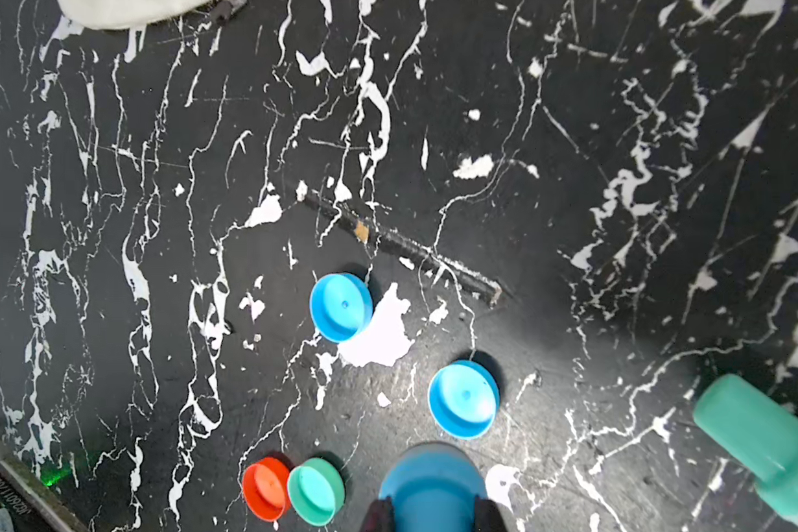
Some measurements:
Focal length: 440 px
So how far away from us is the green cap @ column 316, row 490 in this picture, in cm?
20.0 cm

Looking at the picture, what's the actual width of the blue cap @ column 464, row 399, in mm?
27 mm

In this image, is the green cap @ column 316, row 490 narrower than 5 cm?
yep

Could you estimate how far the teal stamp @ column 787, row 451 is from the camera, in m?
0.111 m

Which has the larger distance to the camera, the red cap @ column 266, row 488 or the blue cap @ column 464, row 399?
the red cap

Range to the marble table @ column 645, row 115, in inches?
5.3 in

